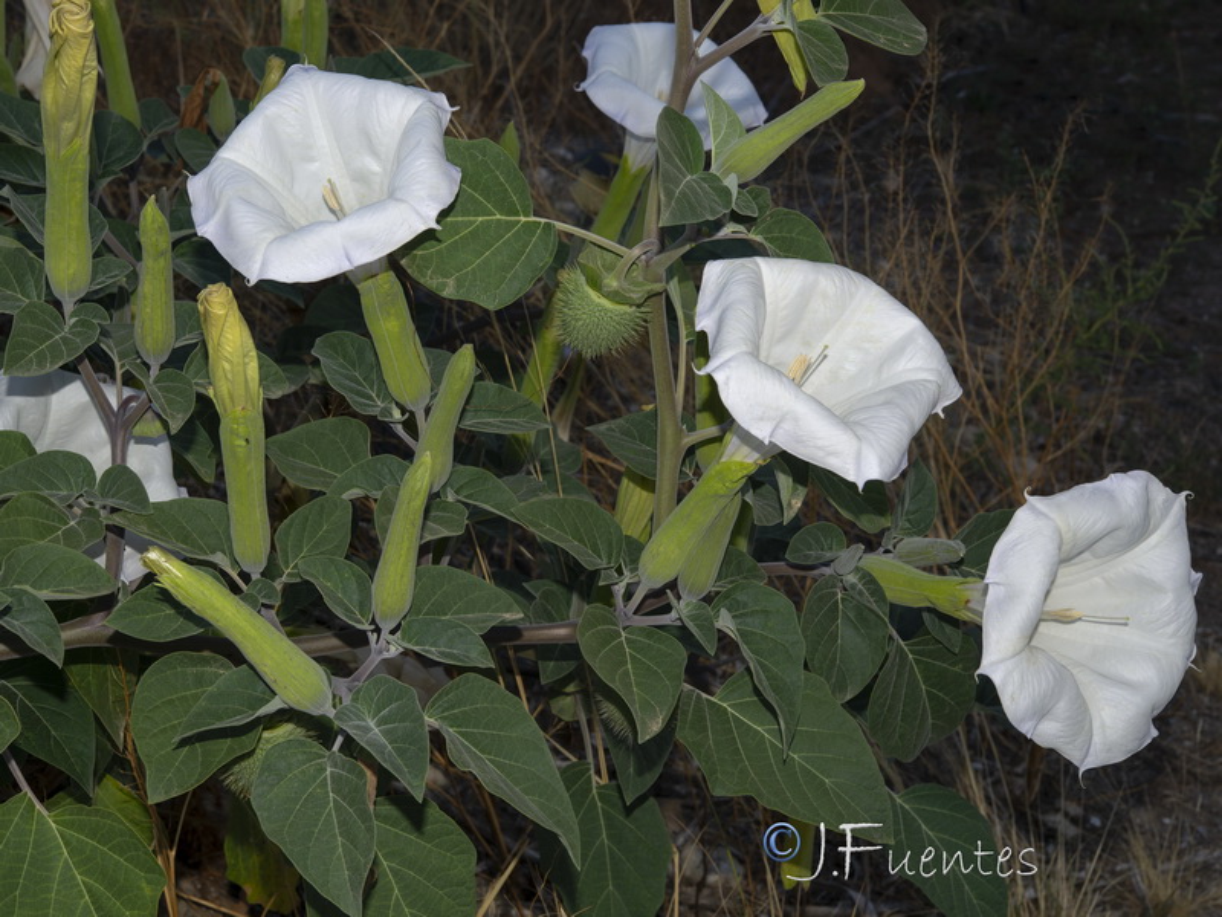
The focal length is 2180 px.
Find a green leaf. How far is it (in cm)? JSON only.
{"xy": [764, 761], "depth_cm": 102.9}
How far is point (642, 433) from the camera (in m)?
1.10
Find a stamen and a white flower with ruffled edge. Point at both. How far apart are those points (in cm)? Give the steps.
Stamen: at (1080, 616), depth ≈ 100.1 cm
White flower with ruffled edge: at (1092, 615), depth ≈ 102.1 cm
Difference across the image ≈ 1.0 cm
Depth difference = 102.1 - 100.1 = 2.0 cm
Distance = √(difference across the image² + depth difference²) = √(1.0² + 2.0²) = 2.2 cm
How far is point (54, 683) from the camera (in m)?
1.03
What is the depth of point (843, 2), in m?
1.00
